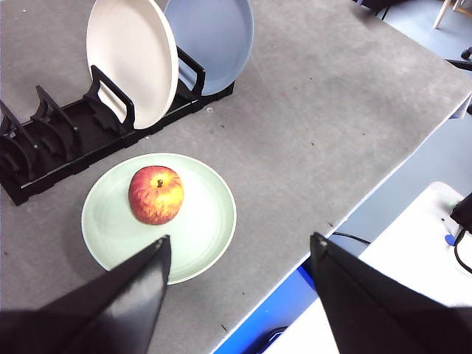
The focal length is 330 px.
how far is the apple from the camera along each axis (x right, y down, z forward)? give three numbers in metres.
Answer: (-0.107, 0.014, 0.424)
